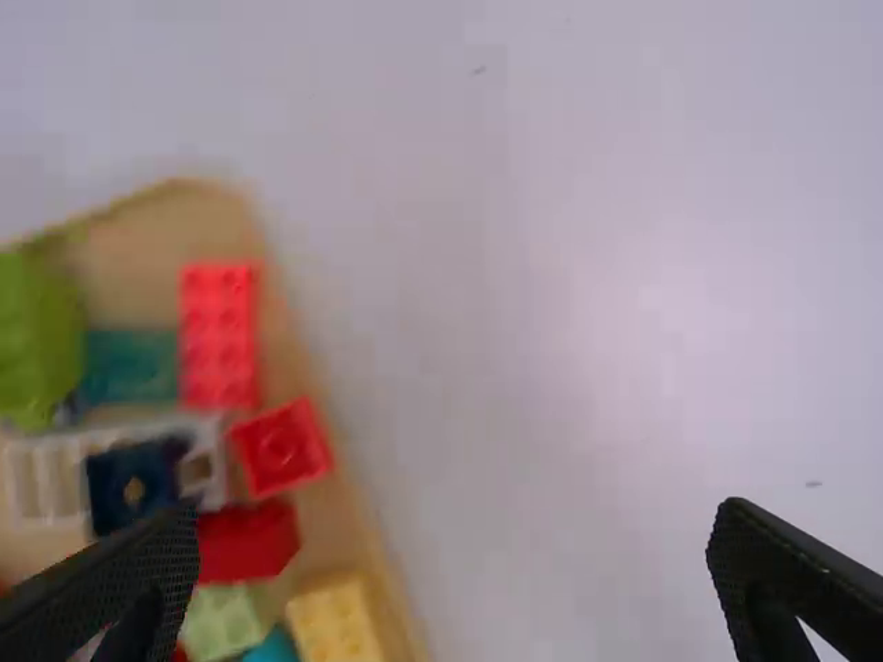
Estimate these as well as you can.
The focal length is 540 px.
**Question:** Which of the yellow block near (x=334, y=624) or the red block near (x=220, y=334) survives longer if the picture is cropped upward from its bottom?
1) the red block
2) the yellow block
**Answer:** 1

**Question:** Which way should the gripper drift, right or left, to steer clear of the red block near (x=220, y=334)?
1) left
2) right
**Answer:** 2

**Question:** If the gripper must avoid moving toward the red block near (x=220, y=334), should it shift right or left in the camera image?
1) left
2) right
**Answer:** 2

